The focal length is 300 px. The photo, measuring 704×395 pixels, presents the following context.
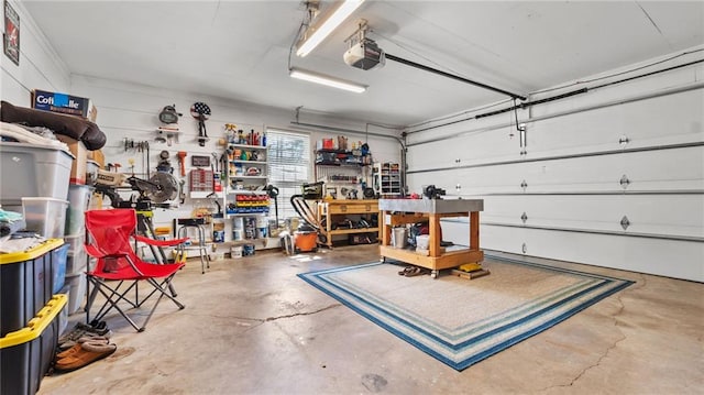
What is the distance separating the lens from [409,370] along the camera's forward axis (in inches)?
70.3

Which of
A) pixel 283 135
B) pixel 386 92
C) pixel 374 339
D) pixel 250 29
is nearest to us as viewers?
pixel 374 339

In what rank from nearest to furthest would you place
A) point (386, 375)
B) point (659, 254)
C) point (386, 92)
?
point (386, 375) → point (659, 254) → point (386, 92)

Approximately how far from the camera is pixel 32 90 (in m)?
3.00

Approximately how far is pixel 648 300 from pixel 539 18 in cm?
311

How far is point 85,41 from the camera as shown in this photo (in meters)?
3.54

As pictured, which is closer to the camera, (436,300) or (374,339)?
(374,339)

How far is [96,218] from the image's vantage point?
2.62m

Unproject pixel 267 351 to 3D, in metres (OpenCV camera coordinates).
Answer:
(-0.58, 1.05, 2.02)

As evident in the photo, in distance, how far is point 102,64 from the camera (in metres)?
4.14

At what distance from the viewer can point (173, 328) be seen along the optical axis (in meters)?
2.39

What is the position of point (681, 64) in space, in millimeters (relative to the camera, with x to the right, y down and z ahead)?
(4263, -1722, 3820)

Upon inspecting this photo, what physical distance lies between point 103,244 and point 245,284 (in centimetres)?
148

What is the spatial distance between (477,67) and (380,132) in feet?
11.6

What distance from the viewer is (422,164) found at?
7.48 m

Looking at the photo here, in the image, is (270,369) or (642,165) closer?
(270,369)

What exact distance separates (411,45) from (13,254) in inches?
155

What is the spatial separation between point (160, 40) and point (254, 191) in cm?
291

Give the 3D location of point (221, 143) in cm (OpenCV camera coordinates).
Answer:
(-247, -102, 560)

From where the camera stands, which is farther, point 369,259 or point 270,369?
point 369,259

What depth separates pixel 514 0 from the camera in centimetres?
286

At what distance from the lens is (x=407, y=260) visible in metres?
4.05

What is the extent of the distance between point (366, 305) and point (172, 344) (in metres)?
1.61
